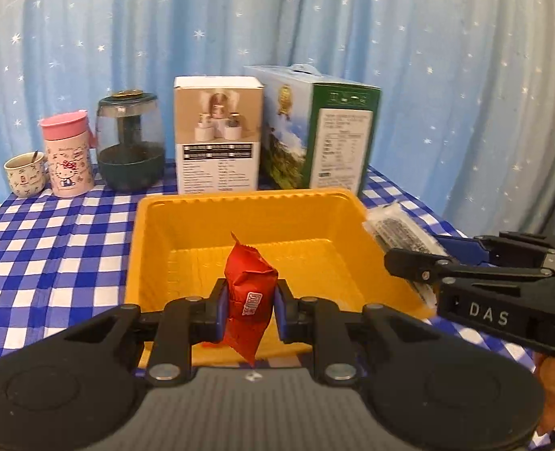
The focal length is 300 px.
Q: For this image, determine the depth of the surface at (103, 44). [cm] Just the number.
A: 54.5
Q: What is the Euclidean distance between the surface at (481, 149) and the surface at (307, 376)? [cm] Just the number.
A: 105.7
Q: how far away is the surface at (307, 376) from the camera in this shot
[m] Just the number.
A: 0.061
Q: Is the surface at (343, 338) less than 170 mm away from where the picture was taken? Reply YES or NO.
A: YES
